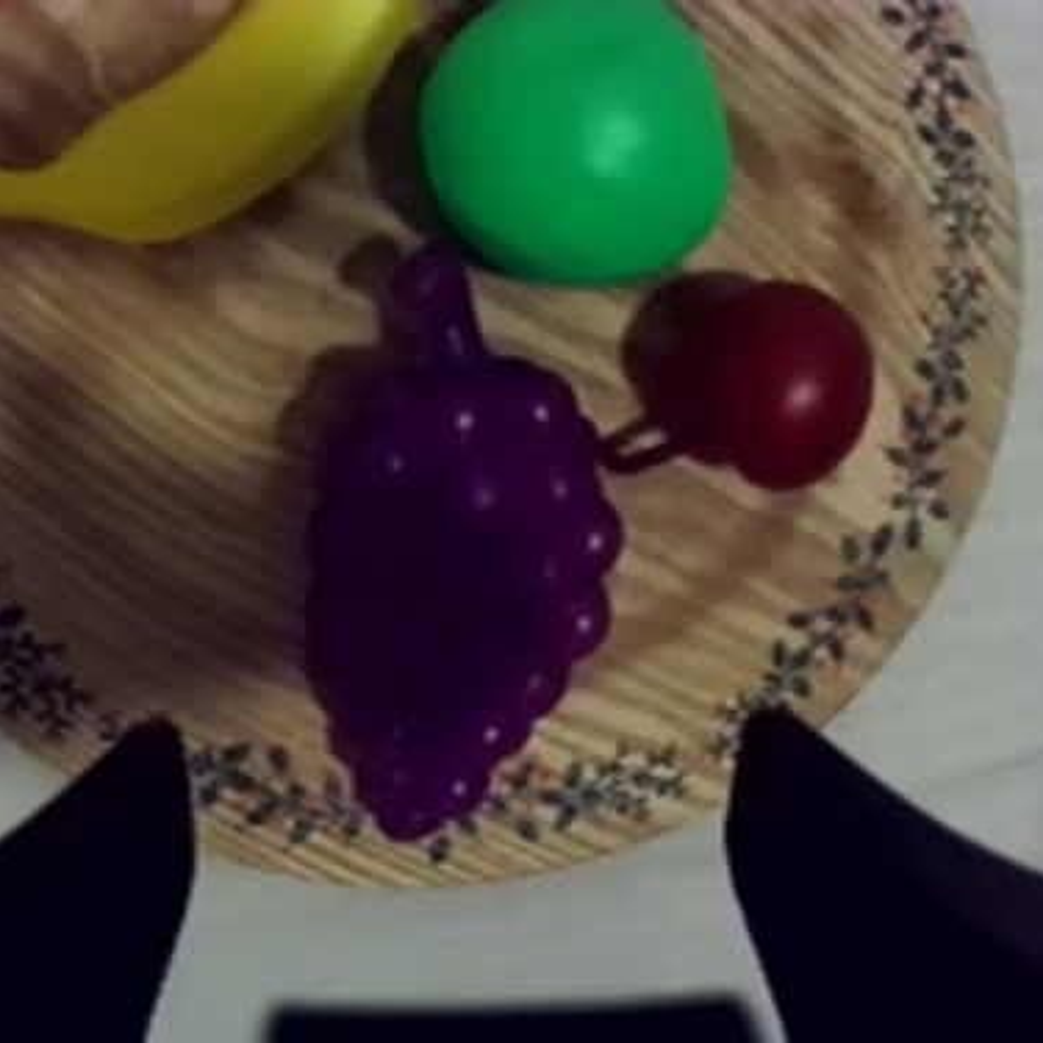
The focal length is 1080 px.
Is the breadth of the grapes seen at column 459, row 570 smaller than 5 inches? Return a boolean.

true

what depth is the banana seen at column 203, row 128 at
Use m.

0.211 metres, roughly.

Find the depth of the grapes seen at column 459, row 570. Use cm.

22.1 centimetres.

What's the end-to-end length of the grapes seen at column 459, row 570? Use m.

I make the grapes seen at column 459, row 570 about 0.129 metres.

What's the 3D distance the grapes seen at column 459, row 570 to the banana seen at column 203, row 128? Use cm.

Somewhere around 10.7 centimetres.

